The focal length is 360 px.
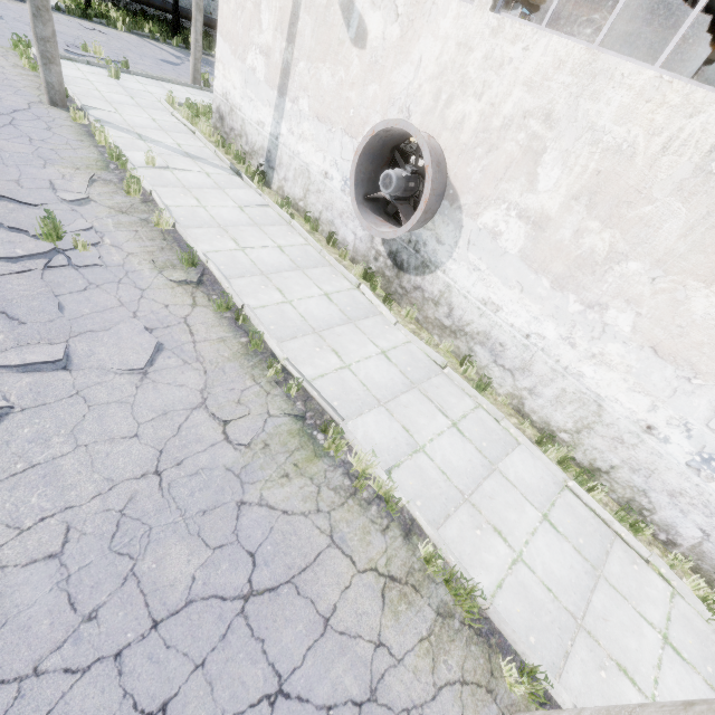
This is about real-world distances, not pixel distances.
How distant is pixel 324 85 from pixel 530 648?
11.4 meters

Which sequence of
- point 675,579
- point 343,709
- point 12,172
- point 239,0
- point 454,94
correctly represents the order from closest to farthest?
point 343,709, point 675,579, point 454,94, point 12,172, point 239,0

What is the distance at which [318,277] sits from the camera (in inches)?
338

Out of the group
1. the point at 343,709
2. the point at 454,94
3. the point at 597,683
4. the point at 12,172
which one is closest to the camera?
the point at 343,709

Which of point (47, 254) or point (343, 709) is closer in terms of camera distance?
point (343, 709)

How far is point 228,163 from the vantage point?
11.4 metres

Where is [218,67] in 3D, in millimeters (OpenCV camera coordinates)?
(-4520, -9421, 11617)

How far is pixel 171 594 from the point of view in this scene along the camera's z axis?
3521 mm

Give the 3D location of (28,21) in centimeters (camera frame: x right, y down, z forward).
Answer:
(-1401, -1430, 1523)

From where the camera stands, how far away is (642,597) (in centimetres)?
533

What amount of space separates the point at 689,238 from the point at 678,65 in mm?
19810

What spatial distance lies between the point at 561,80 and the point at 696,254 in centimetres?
326

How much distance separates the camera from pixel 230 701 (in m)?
3.15

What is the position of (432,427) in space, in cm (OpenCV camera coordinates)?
(134, 124, 635)

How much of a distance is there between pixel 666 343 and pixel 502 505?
3.52m

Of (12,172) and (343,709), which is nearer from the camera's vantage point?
(343,709)

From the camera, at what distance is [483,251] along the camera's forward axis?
7055mm

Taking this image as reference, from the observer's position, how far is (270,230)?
31.0ft

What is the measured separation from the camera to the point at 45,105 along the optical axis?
1016 centimetres

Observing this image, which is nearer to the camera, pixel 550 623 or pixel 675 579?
pixel 550 623

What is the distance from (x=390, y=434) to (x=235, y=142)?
1153cm

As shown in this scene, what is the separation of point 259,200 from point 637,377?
996 centimetres

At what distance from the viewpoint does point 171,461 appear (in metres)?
4.41
